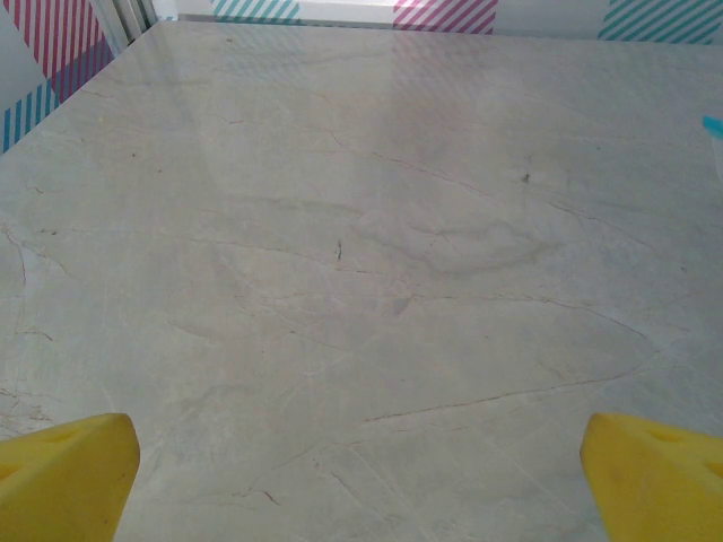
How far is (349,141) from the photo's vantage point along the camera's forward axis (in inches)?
10.60

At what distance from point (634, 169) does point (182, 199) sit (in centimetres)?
25.0

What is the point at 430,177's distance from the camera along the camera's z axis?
0.245 m

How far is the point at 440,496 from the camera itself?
0.141 m

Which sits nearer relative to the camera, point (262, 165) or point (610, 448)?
point (610, 448)

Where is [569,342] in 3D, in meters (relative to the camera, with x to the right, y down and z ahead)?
(0.086, 0.028, 0.176)

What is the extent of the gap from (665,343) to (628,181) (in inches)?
4.11

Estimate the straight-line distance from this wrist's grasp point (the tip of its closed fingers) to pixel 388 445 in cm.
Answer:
6.5

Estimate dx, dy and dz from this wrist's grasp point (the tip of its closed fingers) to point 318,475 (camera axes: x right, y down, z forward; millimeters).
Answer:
(-13, 32, 53)

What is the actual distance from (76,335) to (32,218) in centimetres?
9.1

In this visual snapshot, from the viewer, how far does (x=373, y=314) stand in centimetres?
18.7

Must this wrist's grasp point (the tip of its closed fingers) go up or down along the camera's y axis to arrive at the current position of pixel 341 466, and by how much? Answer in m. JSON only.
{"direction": "down", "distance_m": 0.030}

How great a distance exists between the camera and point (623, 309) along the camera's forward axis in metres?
0.185

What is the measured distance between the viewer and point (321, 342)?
179 millimetres

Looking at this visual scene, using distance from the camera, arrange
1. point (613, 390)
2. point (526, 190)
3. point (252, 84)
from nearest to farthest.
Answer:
1. point (613, 390)
2. point (526, 190)
3. point (252, 84)

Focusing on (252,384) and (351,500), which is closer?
(351,500)

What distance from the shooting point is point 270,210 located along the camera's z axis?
0.758 ft

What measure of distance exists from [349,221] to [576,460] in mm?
140

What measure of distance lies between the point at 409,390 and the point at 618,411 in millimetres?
75

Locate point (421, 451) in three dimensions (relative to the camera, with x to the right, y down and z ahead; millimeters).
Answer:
(23, 61, 150)

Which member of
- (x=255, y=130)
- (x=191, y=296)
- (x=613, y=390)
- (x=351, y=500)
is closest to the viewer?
(x=351, y=500)

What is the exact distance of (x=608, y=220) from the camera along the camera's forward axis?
220mm

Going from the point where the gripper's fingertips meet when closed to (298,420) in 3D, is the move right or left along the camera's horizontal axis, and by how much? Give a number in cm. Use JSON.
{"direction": "left", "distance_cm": 2.1}

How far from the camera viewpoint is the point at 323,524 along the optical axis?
0.449ft

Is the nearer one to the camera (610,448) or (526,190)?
(610,448)

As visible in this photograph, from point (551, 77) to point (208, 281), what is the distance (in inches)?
10.90

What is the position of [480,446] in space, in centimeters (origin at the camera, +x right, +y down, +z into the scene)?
(4.3, 6.0, 15.1)
